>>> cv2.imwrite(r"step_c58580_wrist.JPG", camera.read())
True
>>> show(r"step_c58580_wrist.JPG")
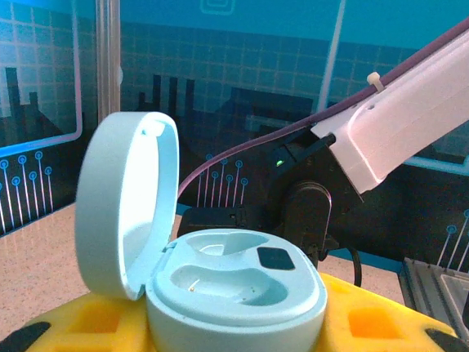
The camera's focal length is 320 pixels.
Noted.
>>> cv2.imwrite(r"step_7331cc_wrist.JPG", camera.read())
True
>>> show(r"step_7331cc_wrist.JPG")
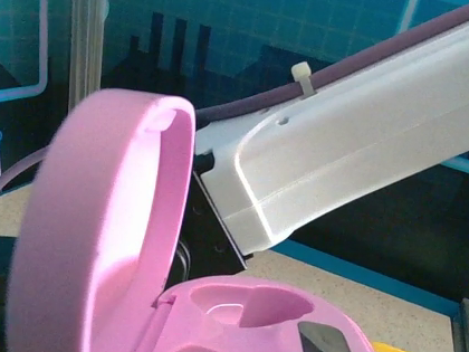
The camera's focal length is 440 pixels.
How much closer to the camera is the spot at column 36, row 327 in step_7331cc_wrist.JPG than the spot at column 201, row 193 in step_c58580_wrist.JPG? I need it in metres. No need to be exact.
0.73
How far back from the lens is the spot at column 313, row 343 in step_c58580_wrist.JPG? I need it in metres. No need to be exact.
0.06
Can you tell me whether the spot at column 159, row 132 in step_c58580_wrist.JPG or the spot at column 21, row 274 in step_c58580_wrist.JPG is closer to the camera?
spot at column 159, row 132 in step_c58580_wrist.JPG
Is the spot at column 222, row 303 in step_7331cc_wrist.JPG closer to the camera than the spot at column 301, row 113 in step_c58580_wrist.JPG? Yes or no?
yes
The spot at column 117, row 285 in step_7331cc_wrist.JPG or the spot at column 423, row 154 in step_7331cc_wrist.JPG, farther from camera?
spot at column 423, row 154 in step_7331cc_wrist.JPG
